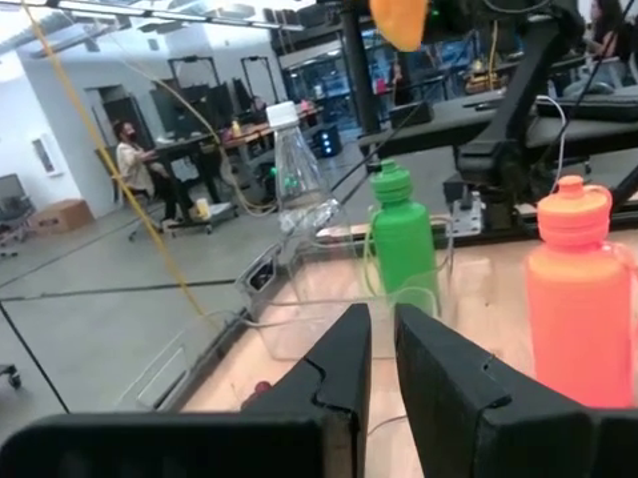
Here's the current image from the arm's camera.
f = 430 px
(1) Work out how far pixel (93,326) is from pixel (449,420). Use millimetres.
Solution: 3366 millimetres
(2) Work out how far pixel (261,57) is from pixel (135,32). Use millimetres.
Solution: 1585 millimetres
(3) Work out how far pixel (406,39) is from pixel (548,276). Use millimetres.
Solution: 284 millimetres
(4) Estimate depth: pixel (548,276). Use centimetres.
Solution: 31.1 centimetres
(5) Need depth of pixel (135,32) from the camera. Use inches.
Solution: 216.4 inches
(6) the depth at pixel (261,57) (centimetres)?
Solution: 562.4 centimetres
